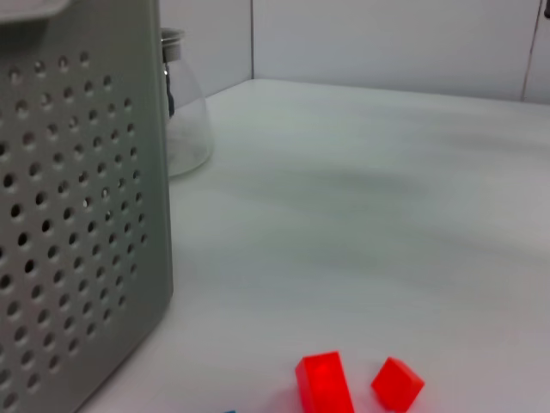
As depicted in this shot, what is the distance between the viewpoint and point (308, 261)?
334 mm

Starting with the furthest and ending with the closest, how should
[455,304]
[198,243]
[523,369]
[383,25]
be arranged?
[383,25] > [198,243] > [455,304] > [523,369]

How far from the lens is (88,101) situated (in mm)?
187

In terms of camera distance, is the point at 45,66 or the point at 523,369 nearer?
the point at 45,66

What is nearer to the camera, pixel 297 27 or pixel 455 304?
pixel 455 304

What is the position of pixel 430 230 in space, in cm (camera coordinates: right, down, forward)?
(11.4, 1.4, 37.3)

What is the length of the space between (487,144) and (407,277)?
0.930ft

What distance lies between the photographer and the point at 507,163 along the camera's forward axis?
48.8 cm

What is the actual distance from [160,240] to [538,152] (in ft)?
1.370

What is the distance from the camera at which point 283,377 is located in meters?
0.243

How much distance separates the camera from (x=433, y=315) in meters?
0.285

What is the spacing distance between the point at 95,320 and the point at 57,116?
0.276ft

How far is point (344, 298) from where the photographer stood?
29.8 cm

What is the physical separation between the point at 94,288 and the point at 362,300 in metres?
0.152

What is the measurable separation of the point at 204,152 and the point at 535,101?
480 millimetres

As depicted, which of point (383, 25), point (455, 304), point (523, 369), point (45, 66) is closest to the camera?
point (45, 66)

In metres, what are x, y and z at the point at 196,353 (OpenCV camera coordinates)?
(-0.036, 0.070, 0.258)

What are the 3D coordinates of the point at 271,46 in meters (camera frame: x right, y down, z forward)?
(0.003, -0.251, 0.803)

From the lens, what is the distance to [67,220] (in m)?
0.187

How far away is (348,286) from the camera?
1.013 ft

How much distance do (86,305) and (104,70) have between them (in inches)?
3.50

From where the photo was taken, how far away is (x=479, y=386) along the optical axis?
0.780 feet
